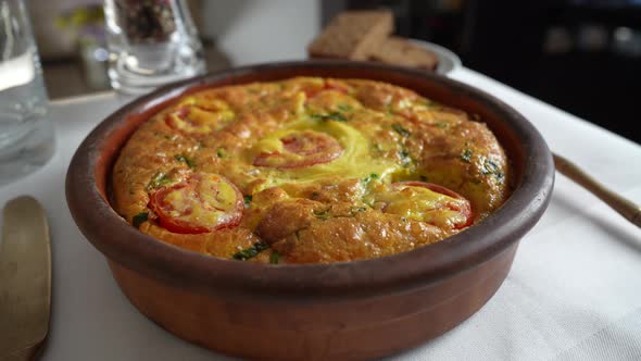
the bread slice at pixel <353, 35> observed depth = 49.5 centimeters
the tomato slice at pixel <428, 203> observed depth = 29.2 centimeters
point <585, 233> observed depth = 32.7 centimeters
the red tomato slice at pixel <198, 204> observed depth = 29.2 centimeters
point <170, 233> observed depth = 28.4 centimeters
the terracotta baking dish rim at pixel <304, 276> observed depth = 24.8 centimeters
